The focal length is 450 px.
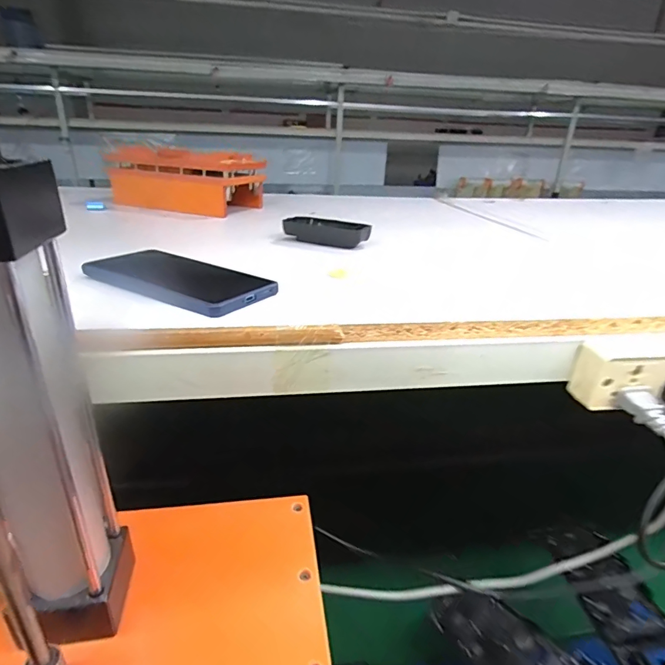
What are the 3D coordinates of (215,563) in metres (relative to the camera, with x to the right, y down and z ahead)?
(-0.069, 0.137, 0.265)

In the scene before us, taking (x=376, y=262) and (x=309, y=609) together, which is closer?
(x=309, y=609)

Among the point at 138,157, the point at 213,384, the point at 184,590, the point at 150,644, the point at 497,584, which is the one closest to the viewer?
the point at 150,644

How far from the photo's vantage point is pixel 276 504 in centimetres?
30.0

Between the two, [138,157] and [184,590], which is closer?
[184,590]

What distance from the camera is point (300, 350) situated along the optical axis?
0.328 meters

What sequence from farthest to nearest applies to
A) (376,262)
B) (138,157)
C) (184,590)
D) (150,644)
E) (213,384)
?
(138,157), (376,262), (213,384), (184,590), (150,644)

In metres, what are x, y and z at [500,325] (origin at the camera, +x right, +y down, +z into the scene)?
(0.133, -0.006, 0.356)

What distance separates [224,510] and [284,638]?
0.093 meters

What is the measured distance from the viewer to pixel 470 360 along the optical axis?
356 millimetres

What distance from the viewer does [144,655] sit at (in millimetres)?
217

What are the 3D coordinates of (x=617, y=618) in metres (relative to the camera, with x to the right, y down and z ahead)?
(0.316, 0.316, 0.496)

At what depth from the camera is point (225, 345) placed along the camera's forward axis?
0.318 meters

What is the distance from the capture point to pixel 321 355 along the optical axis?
1.097 feet

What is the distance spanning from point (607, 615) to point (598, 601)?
1.5 cm

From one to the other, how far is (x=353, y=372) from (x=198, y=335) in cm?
11.8

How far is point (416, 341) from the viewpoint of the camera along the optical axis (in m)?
0.345

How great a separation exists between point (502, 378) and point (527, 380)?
24mm

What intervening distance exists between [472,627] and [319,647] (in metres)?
0.369

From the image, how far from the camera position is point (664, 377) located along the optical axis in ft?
1.173

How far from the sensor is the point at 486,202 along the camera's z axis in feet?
3.515

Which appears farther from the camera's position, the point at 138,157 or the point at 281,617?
the point at 138,157

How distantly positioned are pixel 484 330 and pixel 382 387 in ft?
0.305
